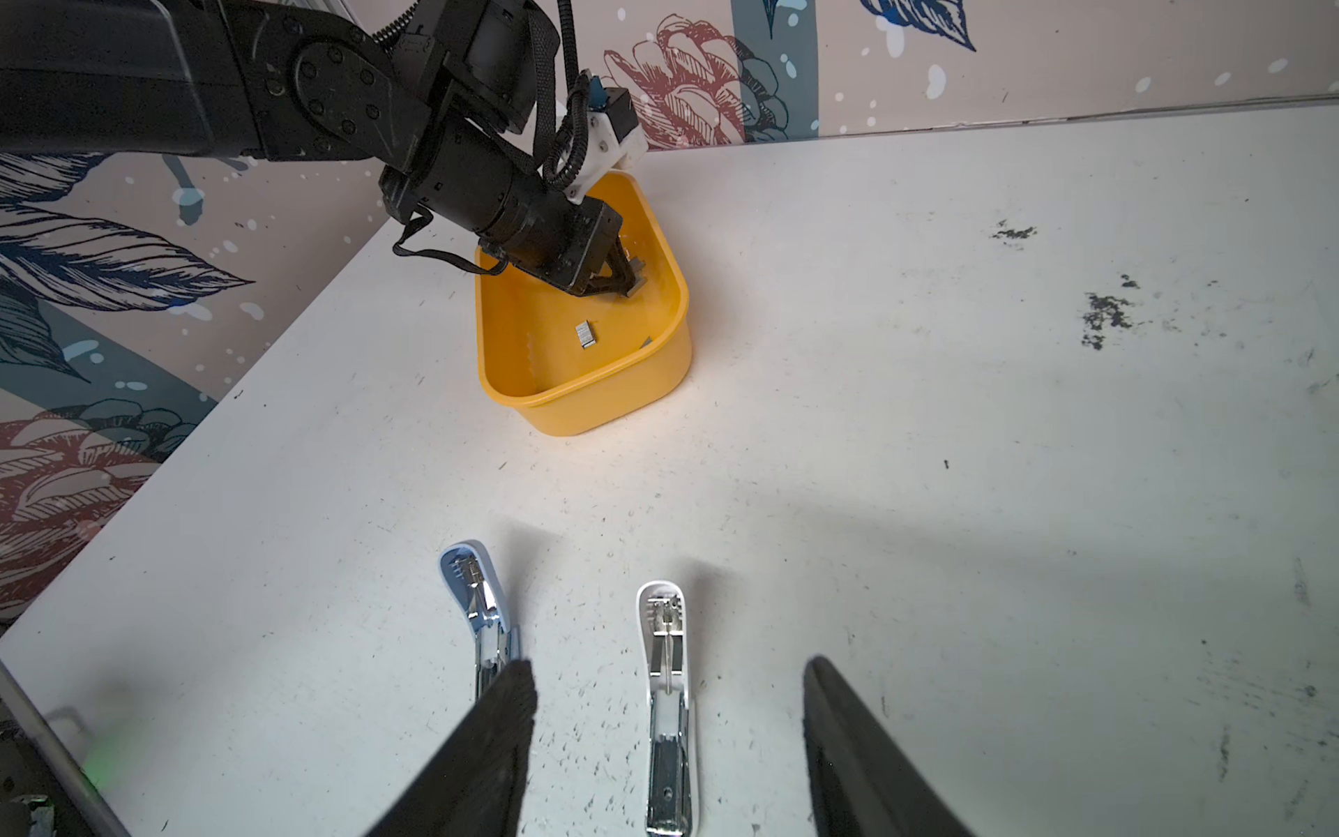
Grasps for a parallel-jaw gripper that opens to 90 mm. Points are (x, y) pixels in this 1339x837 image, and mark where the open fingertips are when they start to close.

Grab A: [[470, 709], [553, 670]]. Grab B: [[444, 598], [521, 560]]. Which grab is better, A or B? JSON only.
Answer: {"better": "B", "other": "slips"}

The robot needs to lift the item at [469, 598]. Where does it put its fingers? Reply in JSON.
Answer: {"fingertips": [[432, 583], [531, 609]]}

